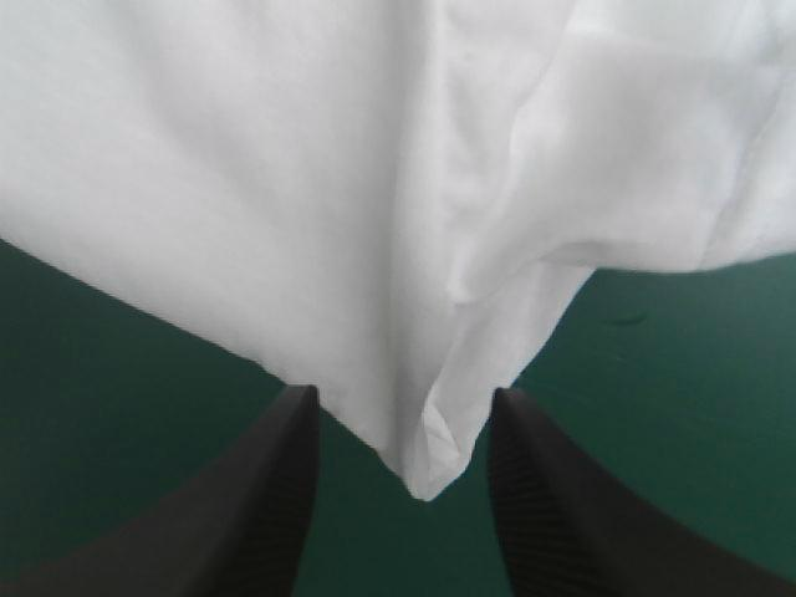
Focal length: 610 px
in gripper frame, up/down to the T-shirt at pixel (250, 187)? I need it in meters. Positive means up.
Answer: 0.039
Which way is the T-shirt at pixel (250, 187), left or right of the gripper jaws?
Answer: left
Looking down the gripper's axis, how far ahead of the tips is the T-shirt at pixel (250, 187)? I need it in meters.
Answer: 0.045
